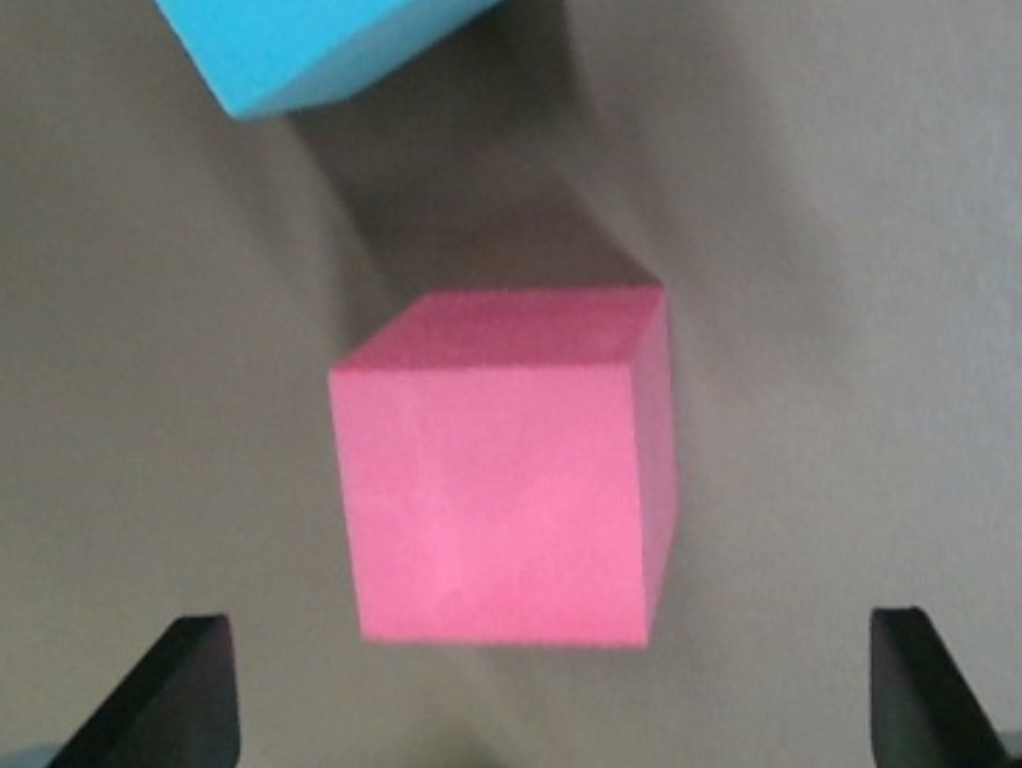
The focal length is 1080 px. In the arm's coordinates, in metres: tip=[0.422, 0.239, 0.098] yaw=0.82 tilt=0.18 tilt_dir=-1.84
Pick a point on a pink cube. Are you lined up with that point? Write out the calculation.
Pink cube: at (504, 420)
Spot straight below the gripper: (602, 499)
Gap right in the picture ≈ -0.019 m
Gap up in the picture ≈ 0.016 m
Picture right, in the arm's axes = (cos(yaw), sin(yaw)) = (cos(0.82), sin(0.82)) = (0.682, 0.731)
Picture up, in the arm's axes = (-sin(yaw), cos(yaw)) = (-0.731, 0.682)
Move = gap right × picture right + gap up × picture up = -0.019 × (0.682, 0.731) + 0.016 × (-0.731, 0.682) = (-0.025, -0.003) m
New position = tip + move = (0.422, 0.239) + (-0.025, -0.003) = (0.397, 0.236) m
Distance to move = √((-0.025)² + (-0.003)²) = 0.025 m
Lined up (within 0.02 m)? 0.025 ≥ 0.02, so no
